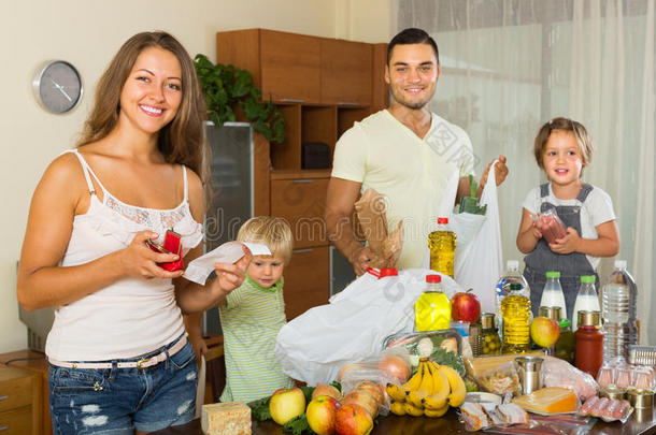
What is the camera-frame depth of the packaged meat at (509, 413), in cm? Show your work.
Edges: (494, 415), (527, 413)
Actual span across the view ≈ 7.0 cm
Span in the image = √((527 - 494)² + (415 - 413)²) = 33 px
Focal length ≈ 740 px
Distance = focal length × actual span / span in the image = 740 × 7.0 / 33 = 157.0 cm
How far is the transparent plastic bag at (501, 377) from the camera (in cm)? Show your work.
Edges: (478, 378), (518, 378)
Actual span across the view ≈ 9.5 cm
Span in the image = 518 - 478 = 40 px
Distance = focal length × actual span / span in the image = 740 × 9.5 / 40 = 175.8 cm
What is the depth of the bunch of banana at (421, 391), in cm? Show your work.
Edges: (385, 389), (466, 389)
Actual span across the view ≈ 17.8 cm
Span in the image = 466 - 385 = 81 px
Distance = focal length × actual span / span in the image = 740 × 17.8 / 81 = 162.6 cm
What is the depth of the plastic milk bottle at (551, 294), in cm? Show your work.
Edges: (555, 271), (562, 318)
Actual span across the view ≈ 14.0 cm
Span in the image = √((562 - 555)² + (318 - 271)²) = 48 px
Distance = focal length × actual span / span in the image = 740 × 14.0 / 48 = 215.8 cm
